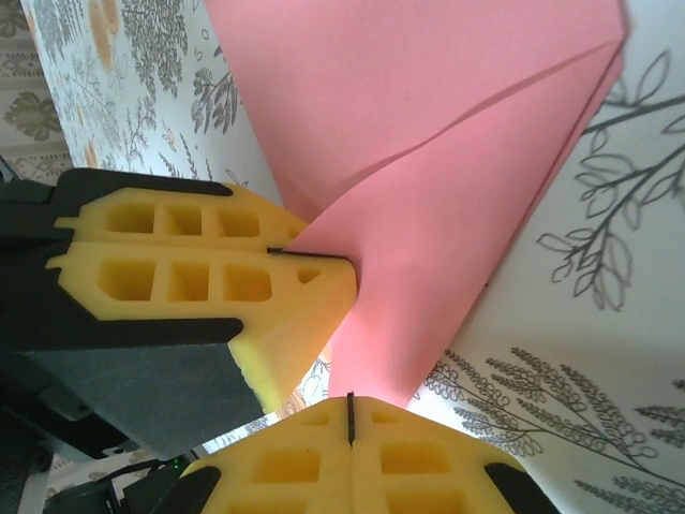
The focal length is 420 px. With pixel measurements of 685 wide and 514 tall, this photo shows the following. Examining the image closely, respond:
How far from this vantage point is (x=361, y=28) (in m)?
0.087

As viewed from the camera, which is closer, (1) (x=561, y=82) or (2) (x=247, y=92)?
(1) (x=561, y=82)

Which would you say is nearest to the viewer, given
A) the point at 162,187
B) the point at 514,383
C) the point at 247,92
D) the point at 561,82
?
the point at 561,82

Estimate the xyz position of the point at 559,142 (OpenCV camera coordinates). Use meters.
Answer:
(0.032, -0.017, 0.062)

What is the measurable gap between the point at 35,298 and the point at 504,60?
0.089 m

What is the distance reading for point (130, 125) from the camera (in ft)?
0.855

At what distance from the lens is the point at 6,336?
6.8cm

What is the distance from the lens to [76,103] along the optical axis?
0.399 meters

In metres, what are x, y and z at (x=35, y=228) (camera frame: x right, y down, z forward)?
(-0.062, -0.006, 0.084)

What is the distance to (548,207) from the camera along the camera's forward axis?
6.6 centimetres

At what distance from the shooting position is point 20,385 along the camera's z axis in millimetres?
78

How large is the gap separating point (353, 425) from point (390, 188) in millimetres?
47

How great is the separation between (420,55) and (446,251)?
0.037 meters

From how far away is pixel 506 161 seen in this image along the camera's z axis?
68 mm

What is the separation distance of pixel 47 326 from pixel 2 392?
22mm

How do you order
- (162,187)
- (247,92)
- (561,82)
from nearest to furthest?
(561,82) < (162,187) < (247,92)

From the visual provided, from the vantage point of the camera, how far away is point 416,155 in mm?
83

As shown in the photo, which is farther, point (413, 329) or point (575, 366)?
point (413, 329)

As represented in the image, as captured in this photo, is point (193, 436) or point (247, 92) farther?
point (247, 92)

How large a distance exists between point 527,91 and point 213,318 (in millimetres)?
67

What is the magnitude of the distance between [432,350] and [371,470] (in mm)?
37

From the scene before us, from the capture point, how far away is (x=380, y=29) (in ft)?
0.273

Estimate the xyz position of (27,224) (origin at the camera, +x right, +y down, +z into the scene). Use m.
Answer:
(-0.064, -0.006, 0.084)
